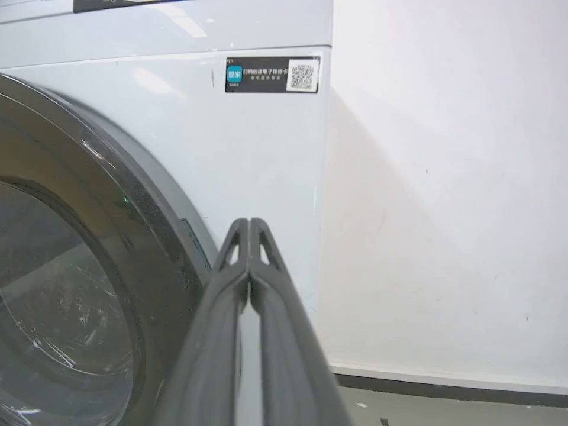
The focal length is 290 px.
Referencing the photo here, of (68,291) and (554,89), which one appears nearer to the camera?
(68,291)

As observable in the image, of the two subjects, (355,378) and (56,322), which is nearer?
(56,322)

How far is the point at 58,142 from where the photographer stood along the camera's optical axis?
17.9 centimetres

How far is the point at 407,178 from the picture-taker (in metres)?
0.702

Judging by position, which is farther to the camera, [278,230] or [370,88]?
[370,88]

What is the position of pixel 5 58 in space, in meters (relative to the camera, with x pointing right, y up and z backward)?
(-0.241, 0.135, -0.214)

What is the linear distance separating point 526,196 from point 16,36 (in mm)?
909

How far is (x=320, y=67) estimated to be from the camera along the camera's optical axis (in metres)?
0.202

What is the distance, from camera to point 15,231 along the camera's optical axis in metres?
0.288

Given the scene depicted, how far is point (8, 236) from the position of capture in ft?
0.956

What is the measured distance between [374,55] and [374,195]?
1.014ft

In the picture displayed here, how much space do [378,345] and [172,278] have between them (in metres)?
0.746

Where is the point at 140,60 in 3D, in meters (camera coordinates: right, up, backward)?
(-0.110, 0.119, -0.209)

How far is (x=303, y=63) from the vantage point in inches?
7.95

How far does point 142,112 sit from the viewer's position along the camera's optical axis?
21.4cm

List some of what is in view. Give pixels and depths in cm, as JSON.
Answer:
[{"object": "white wall", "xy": [477, 207], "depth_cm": 70.7}, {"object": "door", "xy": [27, 265], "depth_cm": 30.2}]

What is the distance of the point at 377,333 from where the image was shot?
78.5cm

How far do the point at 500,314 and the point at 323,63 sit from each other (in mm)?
820
